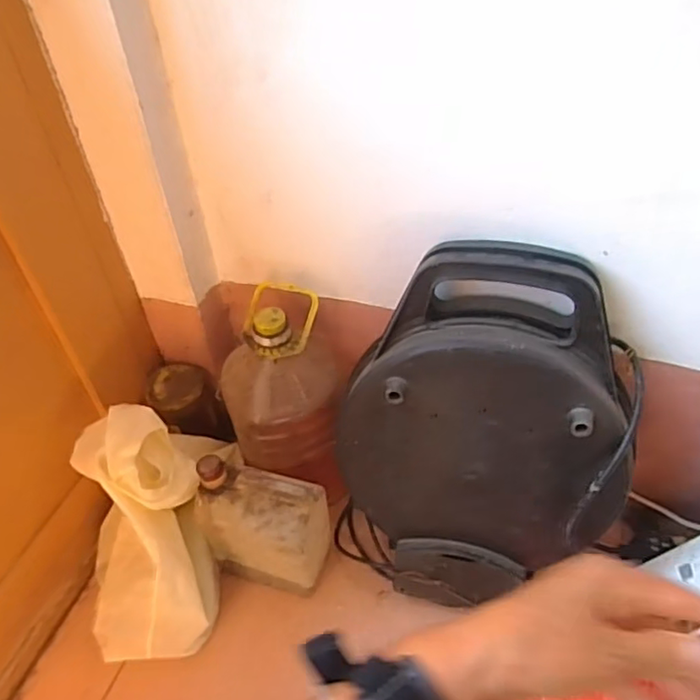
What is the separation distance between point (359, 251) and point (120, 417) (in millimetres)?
358

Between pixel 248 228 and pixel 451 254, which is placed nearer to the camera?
pixel 451 254

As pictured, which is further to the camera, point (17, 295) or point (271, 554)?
point (271, 554)

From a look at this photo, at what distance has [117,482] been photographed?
0.690m

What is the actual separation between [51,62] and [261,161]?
9.04 inches

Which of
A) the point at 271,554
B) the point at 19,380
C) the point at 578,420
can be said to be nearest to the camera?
the point at 578,420

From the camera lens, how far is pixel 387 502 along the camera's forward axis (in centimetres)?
77.4

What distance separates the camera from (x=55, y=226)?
66.9 centimetres

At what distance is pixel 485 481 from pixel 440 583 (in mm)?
165

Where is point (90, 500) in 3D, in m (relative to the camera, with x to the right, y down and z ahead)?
(-0.358, 0.209, 0.828)

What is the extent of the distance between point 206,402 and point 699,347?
68.2cm

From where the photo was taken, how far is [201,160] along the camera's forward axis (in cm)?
70.8

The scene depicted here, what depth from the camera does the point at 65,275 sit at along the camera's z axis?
27.59 inches

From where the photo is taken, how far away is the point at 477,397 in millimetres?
650

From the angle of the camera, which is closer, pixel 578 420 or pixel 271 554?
pixel 578 420

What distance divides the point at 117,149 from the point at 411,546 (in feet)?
1.992

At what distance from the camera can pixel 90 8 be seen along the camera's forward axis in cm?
60.1

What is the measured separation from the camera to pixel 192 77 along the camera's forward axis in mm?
636

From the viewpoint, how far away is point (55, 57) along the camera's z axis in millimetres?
604

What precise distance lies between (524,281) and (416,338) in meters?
0.132

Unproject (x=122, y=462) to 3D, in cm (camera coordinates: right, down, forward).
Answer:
(-26.6, 13.1, 69.8)

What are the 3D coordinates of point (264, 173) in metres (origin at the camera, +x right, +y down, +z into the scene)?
(-0.101, -0.208, 0.705)

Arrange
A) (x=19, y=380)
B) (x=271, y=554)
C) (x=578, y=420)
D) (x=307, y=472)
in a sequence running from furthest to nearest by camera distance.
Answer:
1. (x=307, y=472)
2. (x=271, y=554)
3. (x=19, y=380)
4. (x=578, y=420)
